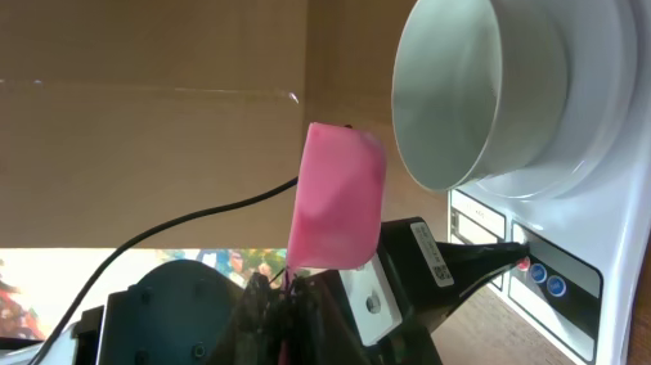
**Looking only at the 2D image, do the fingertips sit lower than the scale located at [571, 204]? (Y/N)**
Y

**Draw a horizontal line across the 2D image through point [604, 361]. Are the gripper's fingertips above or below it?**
above

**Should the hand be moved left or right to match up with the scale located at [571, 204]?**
right

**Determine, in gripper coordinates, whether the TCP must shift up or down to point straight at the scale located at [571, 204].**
down

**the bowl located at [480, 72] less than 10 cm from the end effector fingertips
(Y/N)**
N

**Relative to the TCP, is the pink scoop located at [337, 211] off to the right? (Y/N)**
Y

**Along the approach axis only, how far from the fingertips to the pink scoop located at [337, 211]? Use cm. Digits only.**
1.5

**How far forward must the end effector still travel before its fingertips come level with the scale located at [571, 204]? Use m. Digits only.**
0.114

